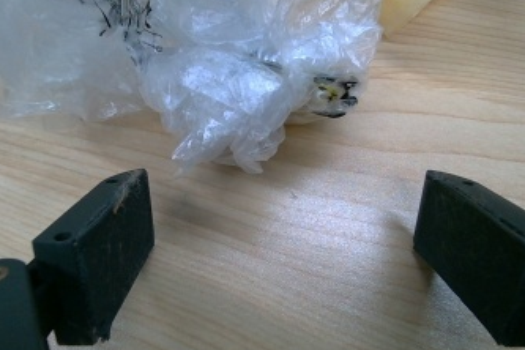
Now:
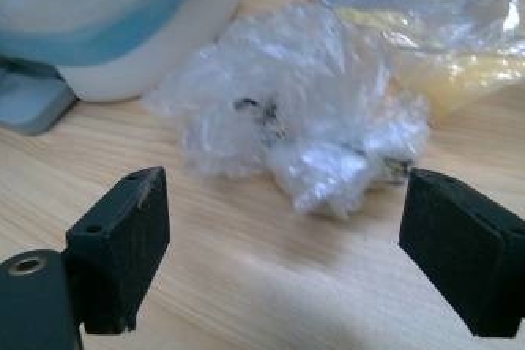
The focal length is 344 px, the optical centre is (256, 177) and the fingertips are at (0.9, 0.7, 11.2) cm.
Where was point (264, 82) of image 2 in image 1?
out of view
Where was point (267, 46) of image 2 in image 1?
out of view
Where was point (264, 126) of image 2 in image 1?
[137, 37]
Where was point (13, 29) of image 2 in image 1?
out of view
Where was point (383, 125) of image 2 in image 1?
[311, 23]
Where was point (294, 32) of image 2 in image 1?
out of view
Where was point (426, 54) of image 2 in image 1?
out of view
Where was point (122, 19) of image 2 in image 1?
out of view
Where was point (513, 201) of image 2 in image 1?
[487, 131]
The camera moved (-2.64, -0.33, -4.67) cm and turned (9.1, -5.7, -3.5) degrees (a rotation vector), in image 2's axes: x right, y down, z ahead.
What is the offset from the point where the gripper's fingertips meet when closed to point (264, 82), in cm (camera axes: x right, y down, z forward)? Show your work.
Match in image 1: out of view, so can't triangulate
Depth by eye: about 14.5 cm
Right of the camera = (x - centre x) * depth / focal length = (264 - 256) * 14.5 / 344 = 0.3 cm
Down from the camera = (y - centre y) * depth / focal length = (82 - 177) * 14.5 / 344 = -4.0 cm
Offset = (right, down, depth) - fingertips = (0.3, -4.0, 14.5) - (0.9, 0.7, 11.2) = (-0.6, -4.7, 3.3) cm
Between the fingers? no
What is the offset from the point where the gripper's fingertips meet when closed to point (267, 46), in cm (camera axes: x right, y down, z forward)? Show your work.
Match in image 1: out of view, so can't triangulate
Depth by eye: about 14.9 cm
Right of the camera = (x - centre x) * depth / focal length = (267 - 256) * 14.9 / 344 = 0.5 cm
Down from the camera = (y - centre y) * depth / focal length = (46 - 177) * 14.9 / 344 = -5.7 cm
Offset = (right, down, depth) - fingertips = (0.5, -5.7, 14.9) - (0.9, 0.7, 11.2) = (-0.4, -6.4, 3.7) cm
Between the fingers? no
